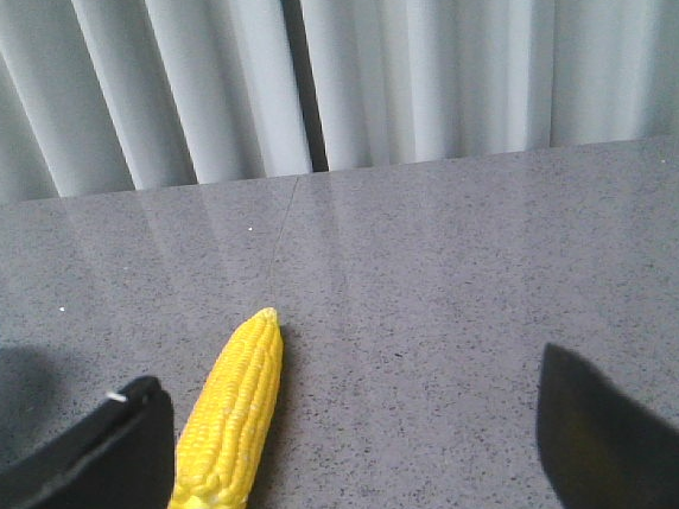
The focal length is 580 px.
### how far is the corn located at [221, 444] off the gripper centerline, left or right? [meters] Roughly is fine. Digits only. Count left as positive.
+0.07

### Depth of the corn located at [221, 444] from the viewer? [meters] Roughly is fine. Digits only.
0.32

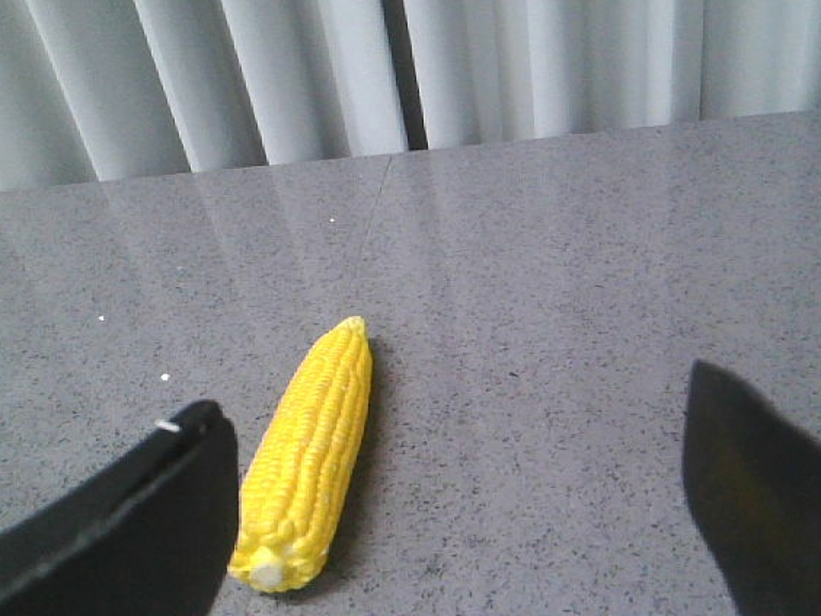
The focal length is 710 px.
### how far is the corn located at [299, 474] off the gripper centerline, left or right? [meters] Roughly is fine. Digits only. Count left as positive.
+0.07

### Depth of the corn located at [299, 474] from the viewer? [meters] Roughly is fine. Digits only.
0.33

